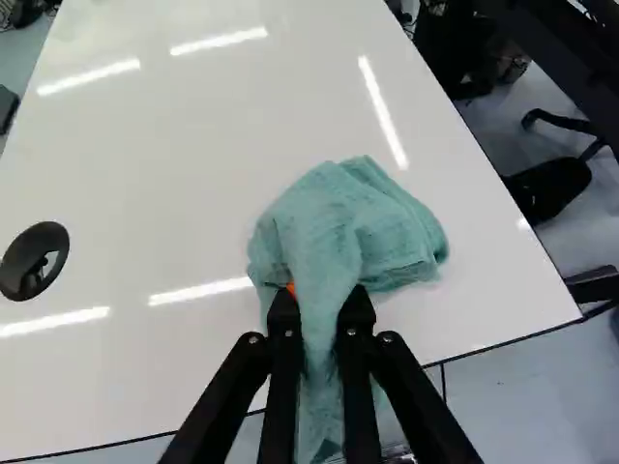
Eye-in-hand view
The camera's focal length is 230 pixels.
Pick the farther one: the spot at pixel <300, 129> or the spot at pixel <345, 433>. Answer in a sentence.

The spot at pixel <300, 129> sits farther back.

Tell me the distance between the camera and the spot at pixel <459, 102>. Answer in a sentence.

It's about 50.7 inches away.

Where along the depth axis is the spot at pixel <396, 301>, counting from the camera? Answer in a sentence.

That's 7.9 inches.

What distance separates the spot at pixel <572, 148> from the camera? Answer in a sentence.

The camera is 44.5 inches from the spot at pixel <572, 148>.

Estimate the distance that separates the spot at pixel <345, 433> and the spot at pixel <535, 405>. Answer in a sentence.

It comes to 45.5 inches.

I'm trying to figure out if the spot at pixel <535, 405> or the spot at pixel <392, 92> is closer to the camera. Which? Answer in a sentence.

The nearer one is the spot at pixel <392, 92>.

